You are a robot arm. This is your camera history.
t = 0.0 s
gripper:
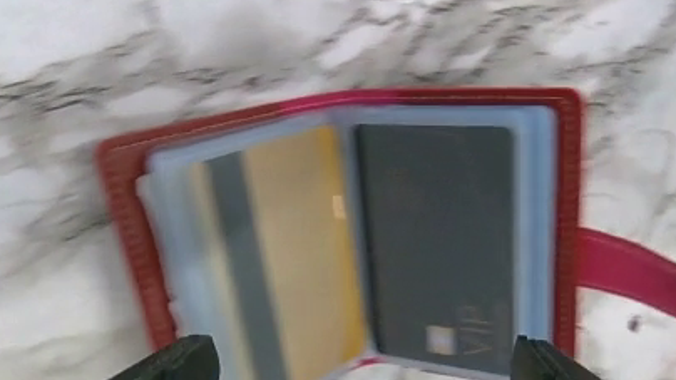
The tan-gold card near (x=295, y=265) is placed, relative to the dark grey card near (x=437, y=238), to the left in this shot.
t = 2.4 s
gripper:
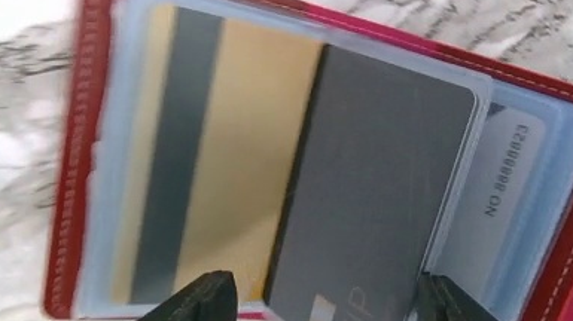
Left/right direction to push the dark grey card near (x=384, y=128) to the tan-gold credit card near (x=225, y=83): left.
